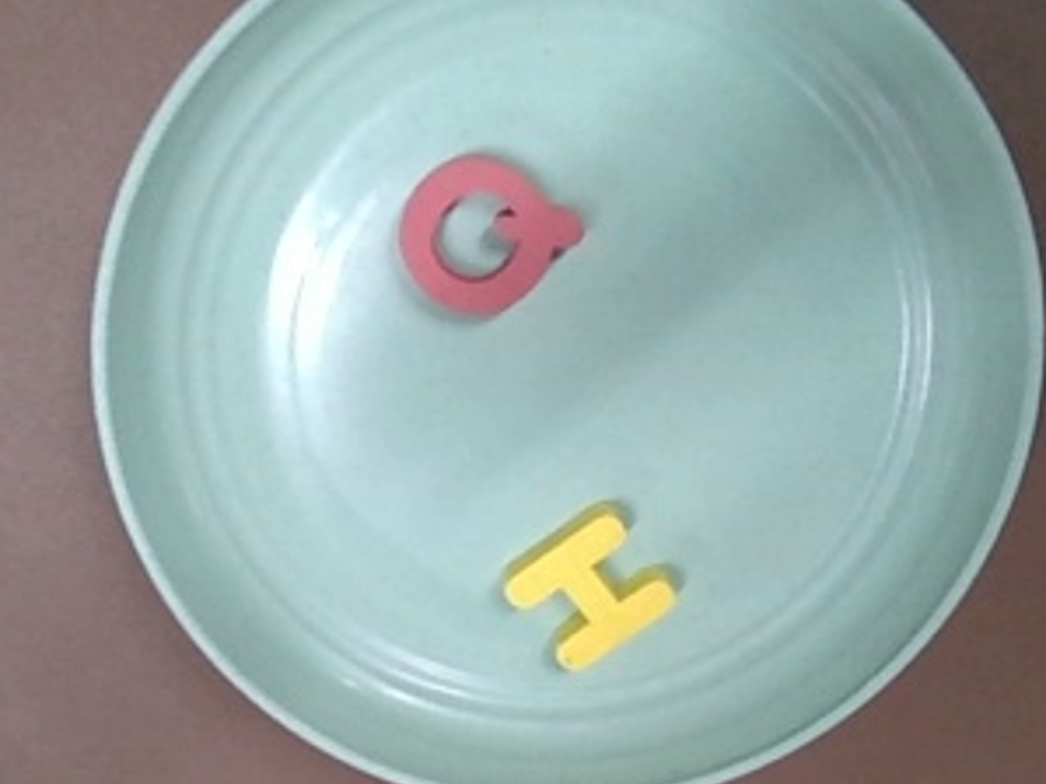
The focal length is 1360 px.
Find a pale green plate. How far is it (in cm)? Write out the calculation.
Position in the image: (820, 103)
Edges: (230, 678), (903, 5)
Span in pixels = √((903 - 230)² + (678 - 5)²) = 952 px
Real span ≈ 19.8 cm
Depth = focal length × real span / span in pixels = 1360 × 19.8 / 952 = 28.3 cm
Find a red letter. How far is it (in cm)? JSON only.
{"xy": [477, 236], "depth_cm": 29.5}
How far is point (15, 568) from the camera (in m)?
0.326
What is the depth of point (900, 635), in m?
0.306
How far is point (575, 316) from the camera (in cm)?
30.2
